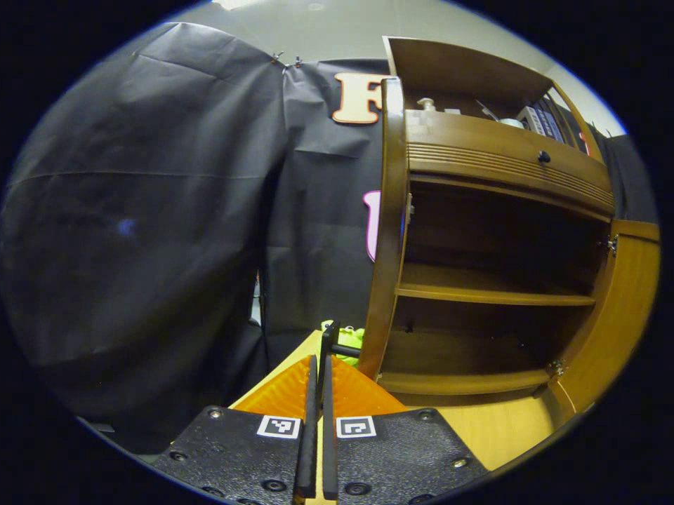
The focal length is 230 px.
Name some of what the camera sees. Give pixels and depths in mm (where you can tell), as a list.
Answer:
- bare shelf [488,291]
- green frog toy [353,337]: 499 mm
- brown shoe cabinet [509,161]

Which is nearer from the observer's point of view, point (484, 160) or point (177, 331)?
point (484, 160)

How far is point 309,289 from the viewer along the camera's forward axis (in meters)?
0.738

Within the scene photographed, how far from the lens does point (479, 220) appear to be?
0.533 metres

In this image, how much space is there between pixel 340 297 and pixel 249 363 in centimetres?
44.2

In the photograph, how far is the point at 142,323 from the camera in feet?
0.951

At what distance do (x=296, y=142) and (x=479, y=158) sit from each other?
1.825ft

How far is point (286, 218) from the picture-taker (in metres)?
0.644

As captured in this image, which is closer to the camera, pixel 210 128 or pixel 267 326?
pixel 210 128

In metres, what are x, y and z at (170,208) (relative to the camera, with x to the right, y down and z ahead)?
(-0.314, -0.097, 0.334)

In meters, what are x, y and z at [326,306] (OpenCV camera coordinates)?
(-0.037, 0.216, 0.763)

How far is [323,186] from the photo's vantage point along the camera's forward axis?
666mm

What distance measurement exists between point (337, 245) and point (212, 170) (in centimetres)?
44.6

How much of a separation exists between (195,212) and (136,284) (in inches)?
7.96

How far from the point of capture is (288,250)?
2.178ft

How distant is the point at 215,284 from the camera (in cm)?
46.5

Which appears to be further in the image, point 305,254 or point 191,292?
point 305,254

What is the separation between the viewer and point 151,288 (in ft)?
1.019
